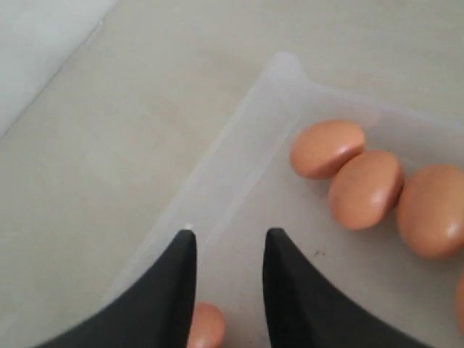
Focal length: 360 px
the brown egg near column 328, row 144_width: 5.6 centimeters
